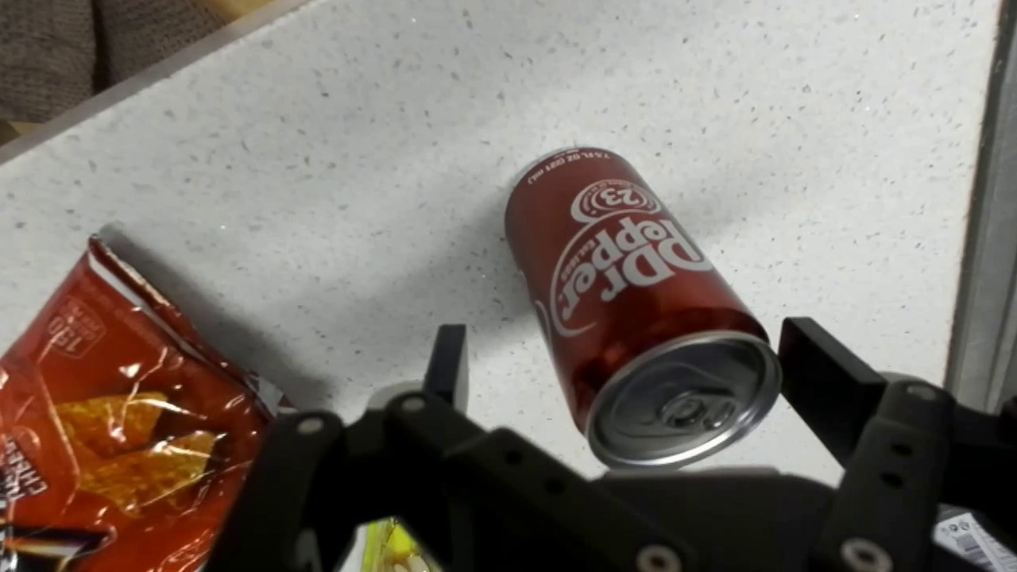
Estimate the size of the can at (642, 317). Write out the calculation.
True size ≈ 11.1 cm
Edges: (567, 149), (705, 455)
Apparent size = √((705 - 567)² + (455 - 149)²) = 336 px
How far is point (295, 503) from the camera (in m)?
0.089
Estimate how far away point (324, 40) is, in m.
0.176
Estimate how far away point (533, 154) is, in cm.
21.2
